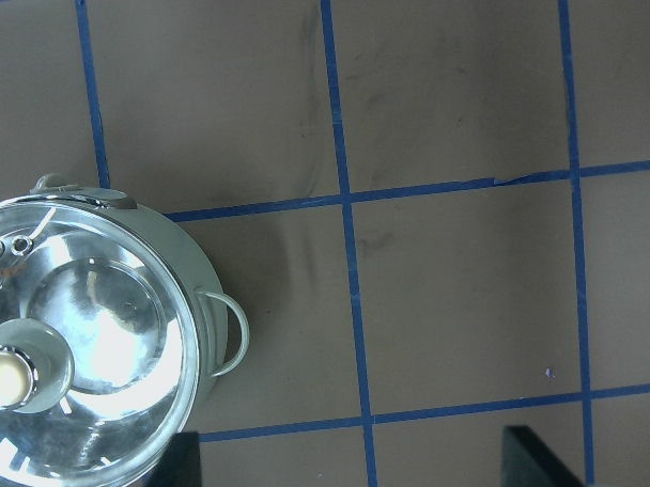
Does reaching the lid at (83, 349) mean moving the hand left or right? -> left
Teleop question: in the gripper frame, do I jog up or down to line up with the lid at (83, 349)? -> down
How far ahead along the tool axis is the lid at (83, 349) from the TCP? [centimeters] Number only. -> 26.4
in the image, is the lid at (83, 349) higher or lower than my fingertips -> higher
